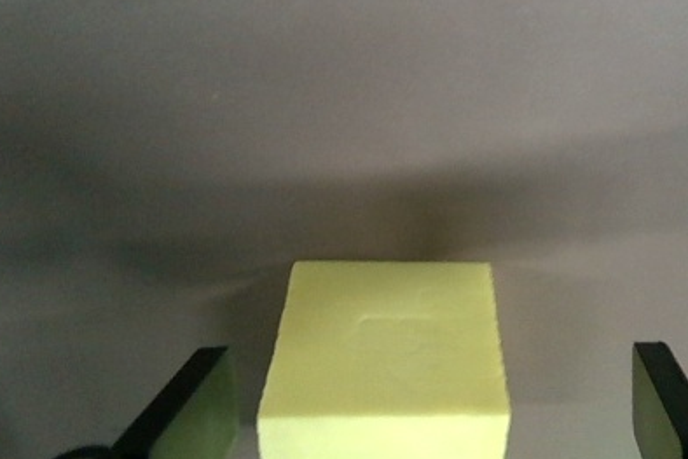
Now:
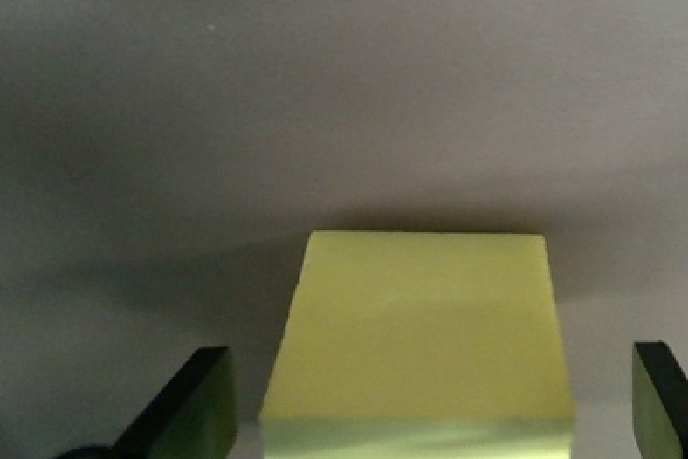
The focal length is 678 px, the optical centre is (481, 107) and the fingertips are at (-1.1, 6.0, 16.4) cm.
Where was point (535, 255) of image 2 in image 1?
[481, 279]
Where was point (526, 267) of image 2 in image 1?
[474, 290]
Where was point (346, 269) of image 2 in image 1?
[325, 293]
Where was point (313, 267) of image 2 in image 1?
[296, 292]
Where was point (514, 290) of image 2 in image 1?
[463, 309]
